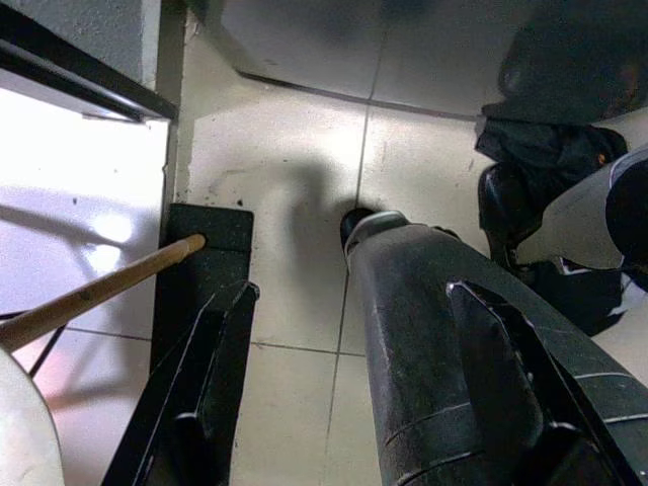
* **real distance pixel column 214, row 57 to pixel column 401, row 173:** 328 mm
* **sensor-to-wooden stick located at column 91, row 295 distance:** 411 mm
* **pixel column 214, row 57/pixel column 138, row 412 farther from lens:** pixel column 214, row 57
* **pixel column 578, row 125 depth from viewpoint:** 546 mm
* **measured distance the tiled floor located at column 295, row 152 to the wooden stick located at column 91, row 295:** 342 mm
* **estimated 3D distance, pixel column 138, row 412 to pixel column 209, row 70:** 627 mm
